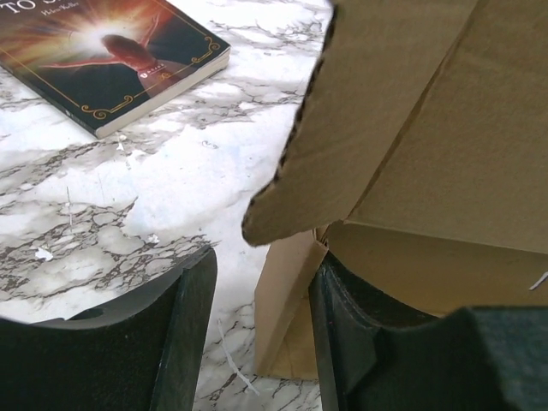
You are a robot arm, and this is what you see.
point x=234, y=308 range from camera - 189 millimetres
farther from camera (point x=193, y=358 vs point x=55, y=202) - Point x=55, y=202
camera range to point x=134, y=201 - 208 millimetres
